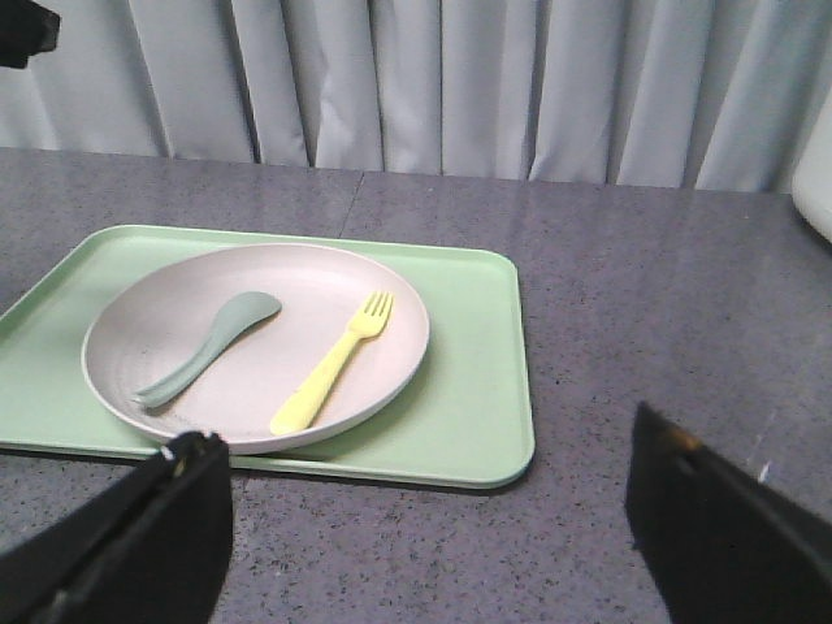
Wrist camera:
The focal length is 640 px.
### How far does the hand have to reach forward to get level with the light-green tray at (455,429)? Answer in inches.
9.8 inches

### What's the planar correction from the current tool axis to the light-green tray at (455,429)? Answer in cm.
2.3 centimetres to the right and 14.8 centimetres down

